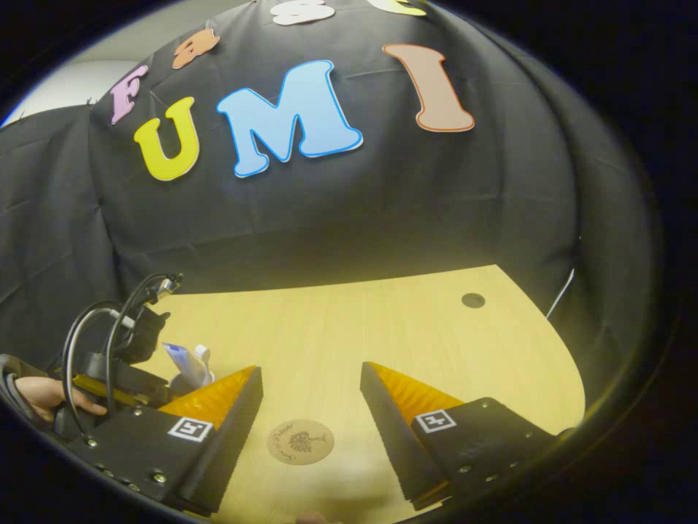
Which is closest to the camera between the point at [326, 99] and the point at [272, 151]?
The point at [326, 99]
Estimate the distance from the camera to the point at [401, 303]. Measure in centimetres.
50.7 cm
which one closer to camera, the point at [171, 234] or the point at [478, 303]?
The point at [478, 303]
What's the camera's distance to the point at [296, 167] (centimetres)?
51.6 cm
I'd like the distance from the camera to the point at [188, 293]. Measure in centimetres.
74.7 cm
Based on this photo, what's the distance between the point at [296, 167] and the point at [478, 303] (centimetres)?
54.8 cm
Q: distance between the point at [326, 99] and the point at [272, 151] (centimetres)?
20.7 cm
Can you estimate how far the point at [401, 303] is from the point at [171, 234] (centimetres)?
77.7 cm
